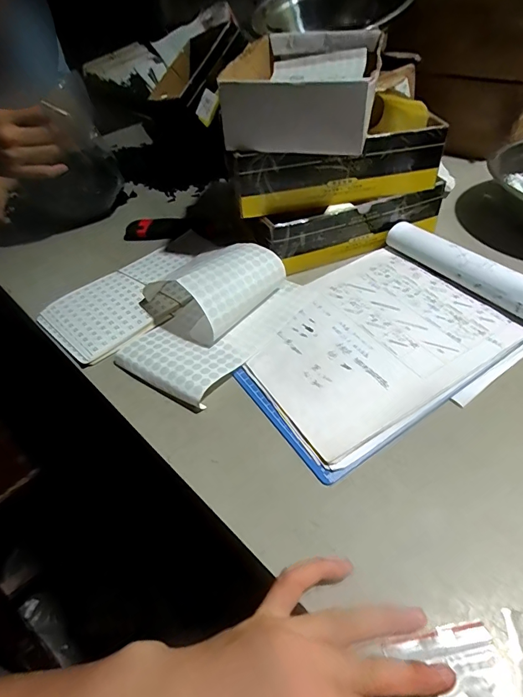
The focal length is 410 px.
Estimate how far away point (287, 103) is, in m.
0.468
